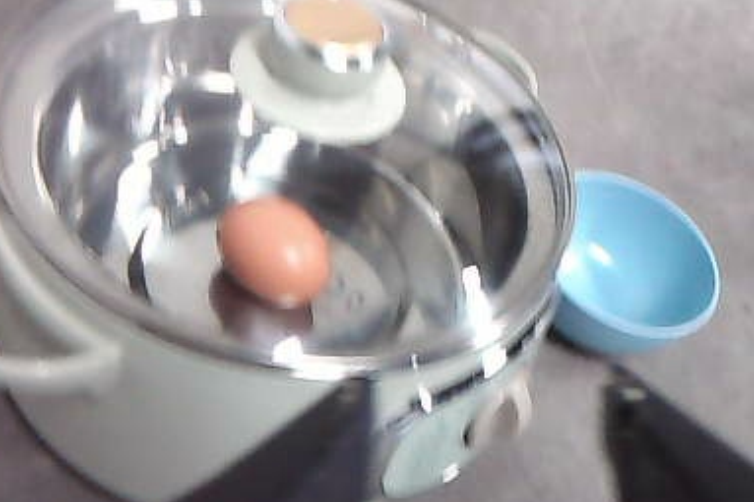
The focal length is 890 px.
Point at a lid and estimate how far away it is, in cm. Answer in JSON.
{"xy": [189, 85], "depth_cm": 44.2}
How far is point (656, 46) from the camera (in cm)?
79.3
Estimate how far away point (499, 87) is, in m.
0.450
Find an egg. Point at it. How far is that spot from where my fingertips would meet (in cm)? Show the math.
Where the fingertips would meet: at (490, 396), depth: about 13.3 cm
Egg: at (272, 245), depth: about 42.8 cm
Ahead = object depth - fingertip depth = 42.8 - 13.3 = 29.5 cm
Right of the fingertips: about -10.5 cm
Down from the fingertips: about -1.3 cm
Straight-line distance = sqrt(ahead^2 + right^2 + down^2) = sqrt(29.5^2 + (-10.5)^2 + (-1.3)^2) = 31.3 cm
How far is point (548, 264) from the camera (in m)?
0.384
